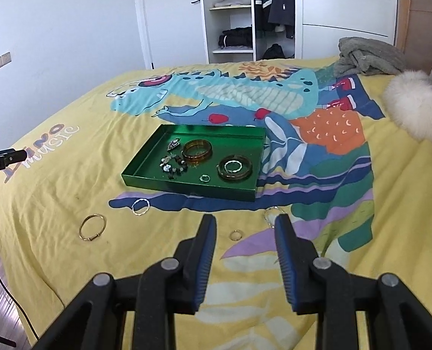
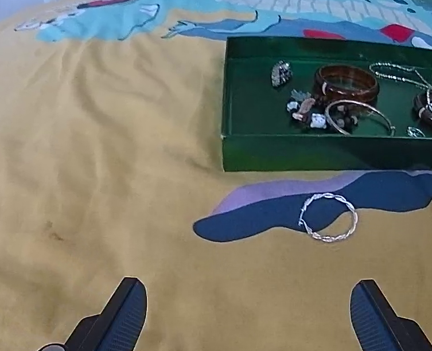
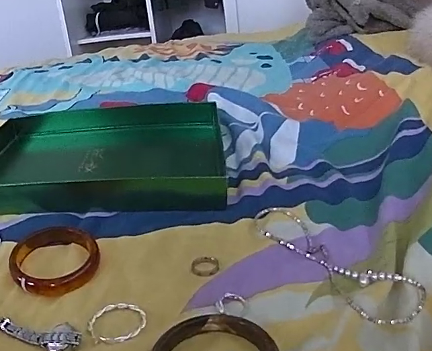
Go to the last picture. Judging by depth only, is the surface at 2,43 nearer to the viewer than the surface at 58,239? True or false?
false
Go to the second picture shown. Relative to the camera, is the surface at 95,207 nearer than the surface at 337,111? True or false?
true
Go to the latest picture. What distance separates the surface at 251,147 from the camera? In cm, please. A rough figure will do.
47
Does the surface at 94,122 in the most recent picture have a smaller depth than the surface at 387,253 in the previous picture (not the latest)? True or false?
false
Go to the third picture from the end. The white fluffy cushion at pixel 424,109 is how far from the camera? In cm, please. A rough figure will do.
30
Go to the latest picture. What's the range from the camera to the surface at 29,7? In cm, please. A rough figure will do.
219
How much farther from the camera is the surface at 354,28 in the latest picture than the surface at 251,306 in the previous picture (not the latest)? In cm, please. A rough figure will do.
67
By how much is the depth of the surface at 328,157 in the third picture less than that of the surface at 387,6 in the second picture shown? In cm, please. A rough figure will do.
24
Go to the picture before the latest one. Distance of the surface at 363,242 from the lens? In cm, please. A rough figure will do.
22
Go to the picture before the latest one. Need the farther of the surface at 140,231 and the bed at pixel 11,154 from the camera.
bed at pixel 11,154
